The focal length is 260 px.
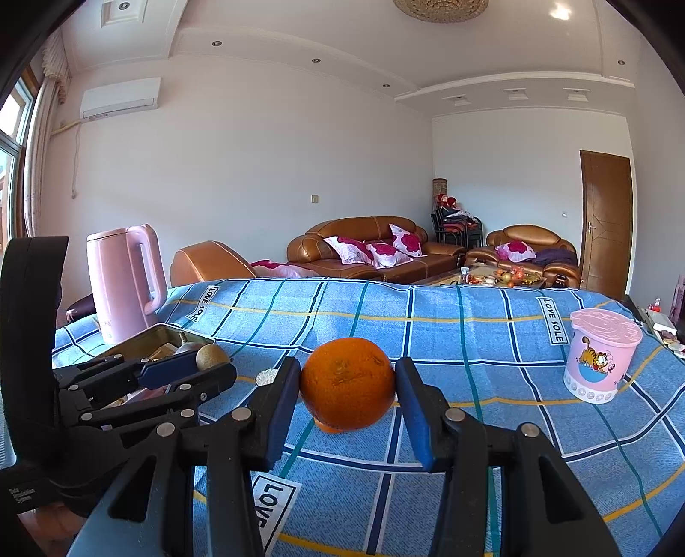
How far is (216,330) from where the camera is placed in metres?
0.42

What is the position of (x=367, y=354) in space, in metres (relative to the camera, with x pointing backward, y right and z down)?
(-0.117, 0.010, 0.027)

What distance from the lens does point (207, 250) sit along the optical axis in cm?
126.5

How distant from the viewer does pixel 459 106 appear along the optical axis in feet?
10.34

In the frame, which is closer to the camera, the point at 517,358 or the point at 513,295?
the point at 517,358

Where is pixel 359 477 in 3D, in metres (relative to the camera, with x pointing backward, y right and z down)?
(-0.165, 0.011, 0.138)

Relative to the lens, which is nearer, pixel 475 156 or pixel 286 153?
pixel 286 153

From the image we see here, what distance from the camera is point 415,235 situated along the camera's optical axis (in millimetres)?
3232

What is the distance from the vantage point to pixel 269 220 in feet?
8.19

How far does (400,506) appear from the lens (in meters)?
0.13

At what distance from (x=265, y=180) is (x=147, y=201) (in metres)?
1.18

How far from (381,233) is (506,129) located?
9.284ft

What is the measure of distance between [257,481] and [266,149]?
9.093 feet

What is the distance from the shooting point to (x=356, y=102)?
2825 millimetres

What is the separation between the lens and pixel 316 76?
237.6 cm

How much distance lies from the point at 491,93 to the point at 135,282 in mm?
4357

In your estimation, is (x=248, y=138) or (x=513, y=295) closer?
(x=513, y=295)

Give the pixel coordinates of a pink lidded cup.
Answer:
[600,359]
